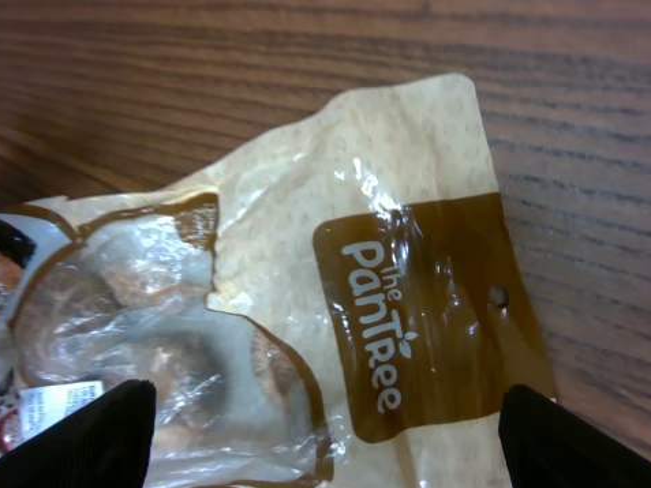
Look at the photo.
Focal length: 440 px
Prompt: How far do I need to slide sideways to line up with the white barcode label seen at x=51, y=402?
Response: left: 4.4 in

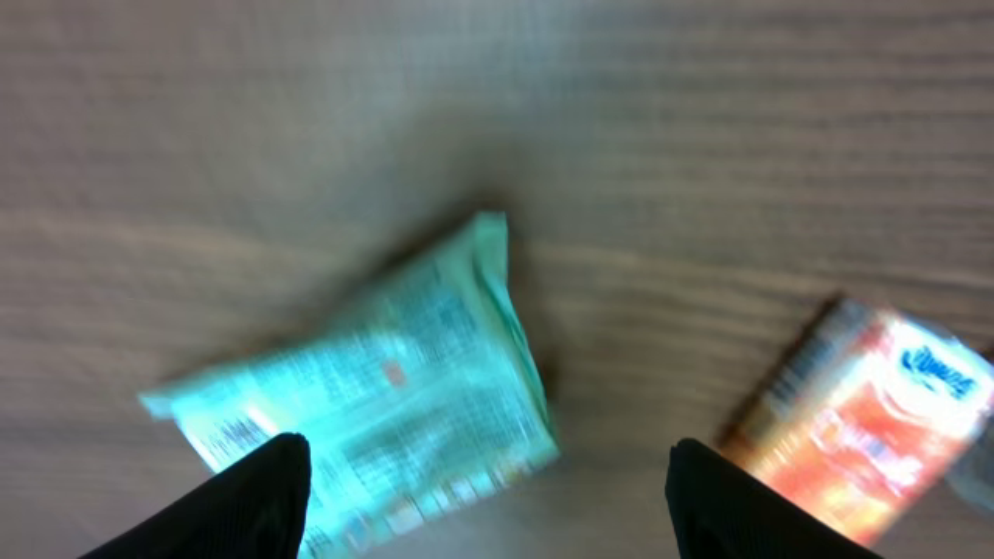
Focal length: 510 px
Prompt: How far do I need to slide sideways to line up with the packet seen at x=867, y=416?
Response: right: 4.8 in

